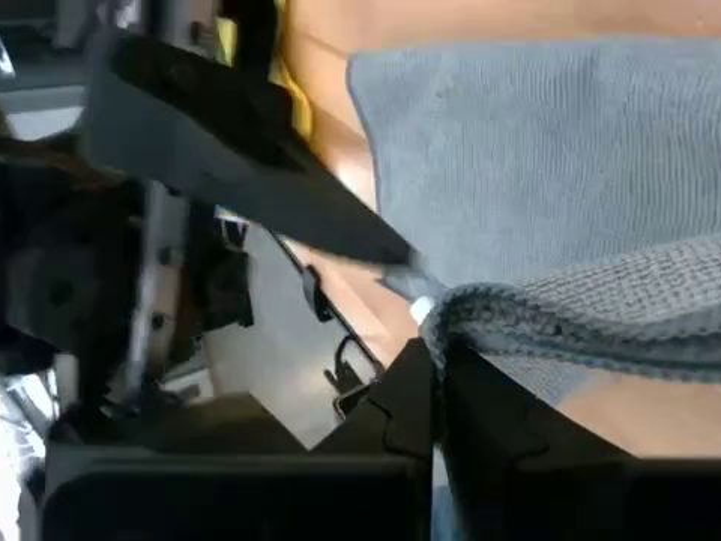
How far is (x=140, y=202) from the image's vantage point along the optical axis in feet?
0.48

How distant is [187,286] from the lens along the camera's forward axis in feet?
0.52

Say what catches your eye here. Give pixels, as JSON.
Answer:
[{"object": "grey towel", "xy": [652, 301]}]

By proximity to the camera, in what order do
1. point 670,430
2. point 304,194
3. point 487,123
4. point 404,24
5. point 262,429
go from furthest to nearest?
point 404,24
point 487,123
point 670,430
point 262,429
point 304,194

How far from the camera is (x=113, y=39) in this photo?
0.11m

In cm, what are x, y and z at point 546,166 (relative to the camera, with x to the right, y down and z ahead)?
(7.5, -4.2, 19.3)

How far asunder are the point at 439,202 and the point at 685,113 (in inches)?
5.33

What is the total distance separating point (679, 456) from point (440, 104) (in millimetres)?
184

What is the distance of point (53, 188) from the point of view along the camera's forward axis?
13.7 centimetres

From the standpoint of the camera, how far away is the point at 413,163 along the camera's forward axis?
27.3 cm

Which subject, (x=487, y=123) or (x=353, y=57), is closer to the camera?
(x=487, y=123)

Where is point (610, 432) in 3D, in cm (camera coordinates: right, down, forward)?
(10.9, 7.1, 20.5)

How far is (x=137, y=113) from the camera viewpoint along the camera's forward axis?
11.3 centimetres

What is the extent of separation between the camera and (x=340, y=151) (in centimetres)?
35.7

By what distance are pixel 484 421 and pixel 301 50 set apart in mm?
356

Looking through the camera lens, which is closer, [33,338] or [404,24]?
[33,338]

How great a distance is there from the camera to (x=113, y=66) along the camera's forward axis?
0.11 meters

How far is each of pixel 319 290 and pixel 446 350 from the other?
394 mm
